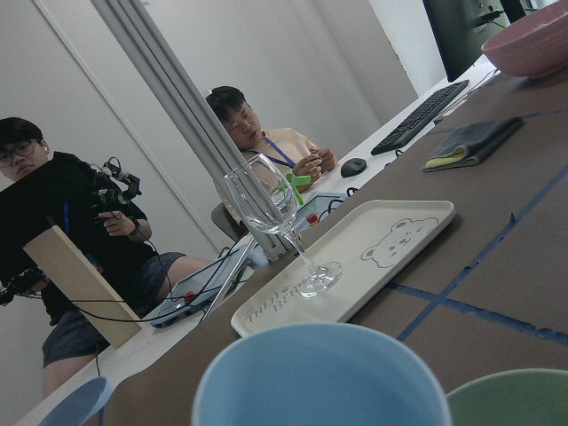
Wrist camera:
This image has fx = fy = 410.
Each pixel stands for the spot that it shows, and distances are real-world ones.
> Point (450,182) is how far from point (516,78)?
Approximately 40 cm.
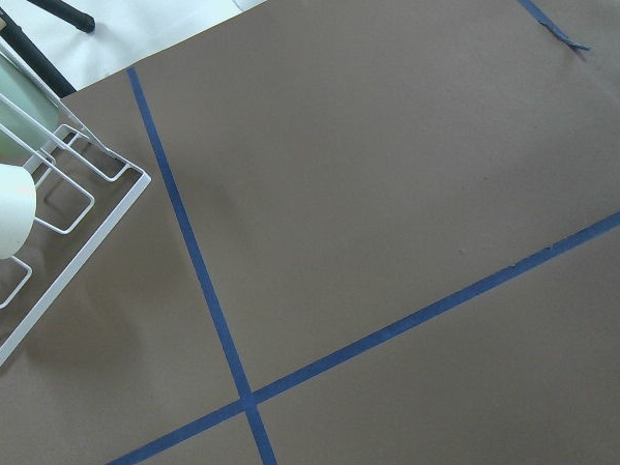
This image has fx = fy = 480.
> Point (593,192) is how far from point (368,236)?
Approximately 19 cm.
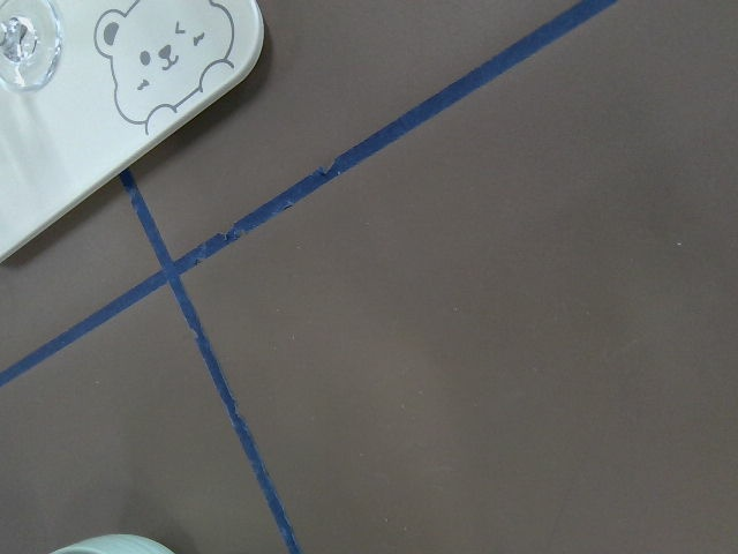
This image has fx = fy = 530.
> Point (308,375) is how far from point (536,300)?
Approximately 14 cm.
